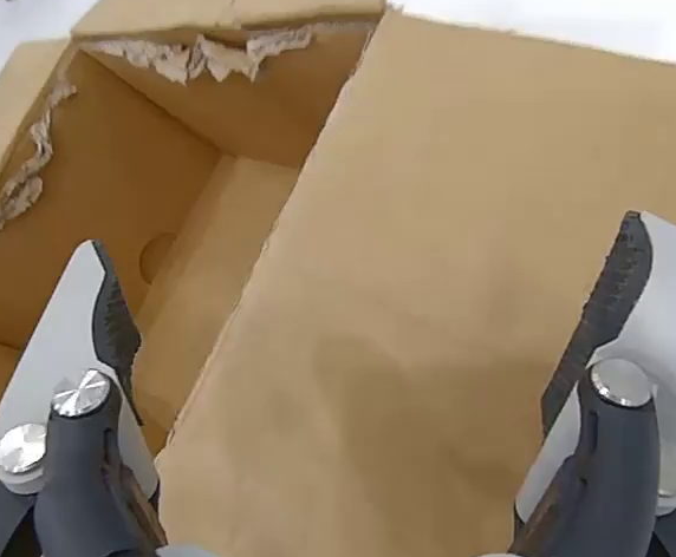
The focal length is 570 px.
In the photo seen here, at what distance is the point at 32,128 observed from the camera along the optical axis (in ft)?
1.354

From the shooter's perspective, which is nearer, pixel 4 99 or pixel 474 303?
pixel 474 303

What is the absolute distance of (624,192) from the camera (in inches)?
6.10

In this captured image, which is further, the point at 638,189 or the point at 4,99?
the point at 4,99

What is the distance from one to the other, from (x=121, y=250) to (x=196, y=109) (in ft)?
0.455

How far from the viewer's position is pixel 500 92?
0.601 feet

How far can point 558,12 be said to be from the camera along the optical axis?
1.181 feet

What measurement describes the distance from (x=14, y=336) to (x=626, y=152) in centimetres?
45.0

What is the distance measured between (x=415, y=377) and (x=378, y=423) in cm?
1.7

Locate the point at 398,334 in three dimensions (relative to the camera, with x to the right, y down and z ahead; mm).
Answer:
(17, 17, 175)

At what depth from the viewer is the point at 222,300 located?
458mm

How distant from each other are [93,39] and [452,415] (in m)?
0.382

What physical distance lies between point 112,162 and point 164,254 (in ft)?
0.317

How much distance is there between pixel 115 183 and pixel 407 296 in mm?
366

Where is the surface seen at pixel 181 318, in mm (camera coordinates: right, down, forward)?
(-132, 32, 480)

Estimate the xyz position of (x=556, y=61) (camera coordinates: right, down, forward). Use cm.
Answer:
(7.1, -7.1, 17.7)

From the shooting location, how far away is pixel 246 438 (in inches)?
7.39

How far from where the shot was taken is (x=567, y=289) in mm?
155

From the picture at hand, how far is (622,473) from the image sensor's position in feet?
0.232

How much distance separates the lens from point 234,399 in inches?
7.65
